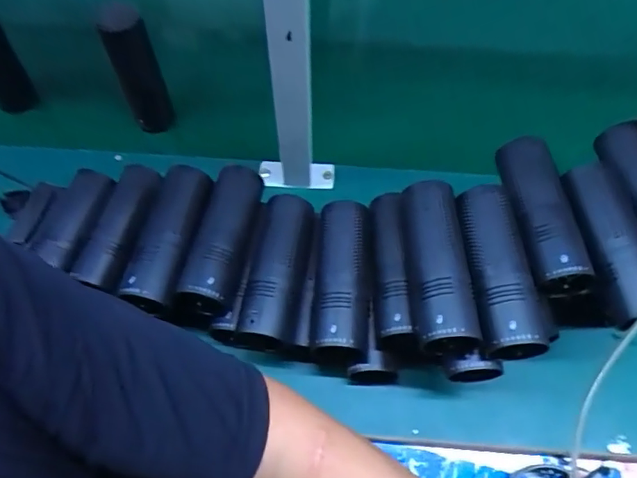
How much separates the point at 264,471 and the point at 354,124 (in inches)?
32.51

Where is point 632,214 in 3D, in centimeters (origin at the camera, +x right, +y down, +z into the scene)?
(30.3, -2.4, 48.6)

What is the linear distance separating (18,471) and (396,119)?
2.861ft

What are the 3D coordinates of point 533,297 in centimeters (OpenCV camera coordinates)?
(18.6, 5.0, 43.6)

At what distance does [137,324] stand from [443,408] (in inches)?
14.16

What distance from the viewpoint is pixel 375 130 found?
1034 millimetres

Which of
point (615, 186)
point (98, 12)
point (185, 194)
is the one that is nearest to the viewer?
point (615, 186)

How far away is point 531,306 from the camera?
0.432m

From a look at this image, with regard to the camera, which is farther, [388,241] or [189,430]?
[388,241]

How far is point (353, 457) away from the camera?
315mm

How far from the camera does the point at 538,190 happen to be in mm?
488

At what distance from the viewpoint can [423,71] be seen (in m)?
0.827

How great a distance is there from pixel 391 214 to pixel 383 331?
0.411 ft

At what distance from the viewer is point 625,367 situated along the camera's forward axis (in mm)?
540

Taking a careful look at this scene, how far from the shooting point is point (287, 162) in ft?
2.263

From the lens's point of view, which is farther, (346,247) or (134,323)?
(346,247)

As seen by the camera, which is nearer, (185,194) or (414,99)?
(185,194)

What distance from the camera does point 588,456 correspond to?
1.744ft

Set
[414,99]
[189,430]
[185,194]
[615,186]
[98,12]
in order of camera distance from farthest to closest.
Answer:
[414,99]
[98,12]
[185,194]
[615,186]
[189,430]

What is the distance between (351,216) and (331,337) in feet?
0.440

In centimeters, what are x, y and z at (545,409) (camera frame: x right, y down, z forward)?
(23.8, 17.9, 52.9)

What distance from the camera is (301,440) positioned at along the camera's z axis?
31.2 centimetres

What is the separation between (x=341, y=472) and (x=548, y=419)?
31.4 centimetres
